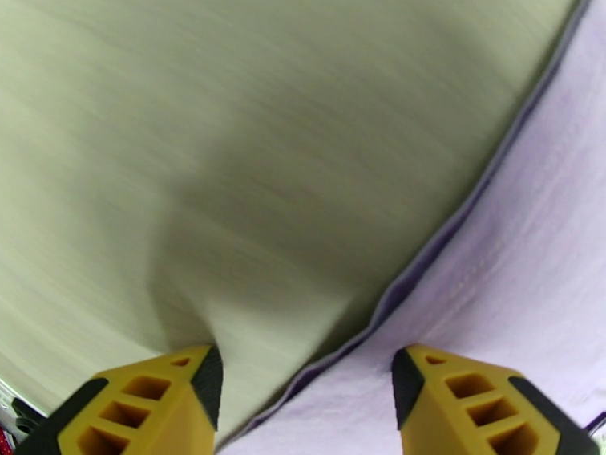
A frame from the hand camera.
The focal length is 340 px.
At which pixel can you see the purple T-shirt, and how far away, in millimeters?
(526, 248), 73 mm
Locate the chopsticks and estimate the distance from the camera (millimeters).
This photo doesn't show any chopsticks.
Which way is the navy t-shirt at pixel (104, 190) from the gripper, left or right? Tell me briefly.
No navy t-shirt in view, so I can't say.
